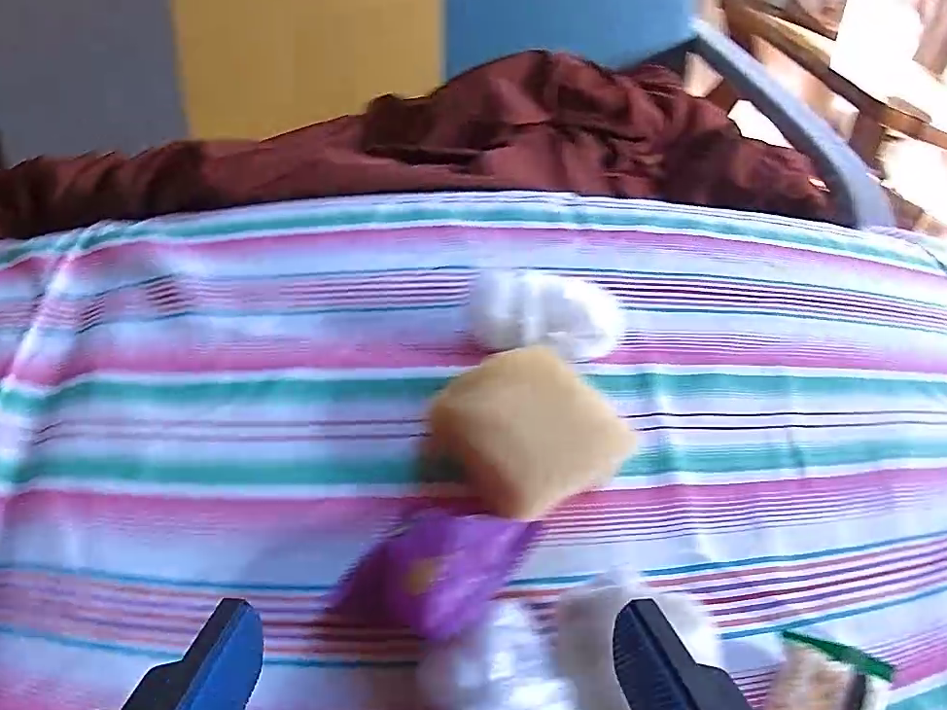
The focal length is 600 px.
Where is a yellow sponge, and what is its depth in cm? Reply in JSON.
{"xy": [533, 438], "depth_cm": 22.2}
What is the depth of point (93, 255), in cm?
33.9
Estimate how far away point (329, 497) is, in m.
0.243
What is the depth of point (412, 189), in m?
0.375
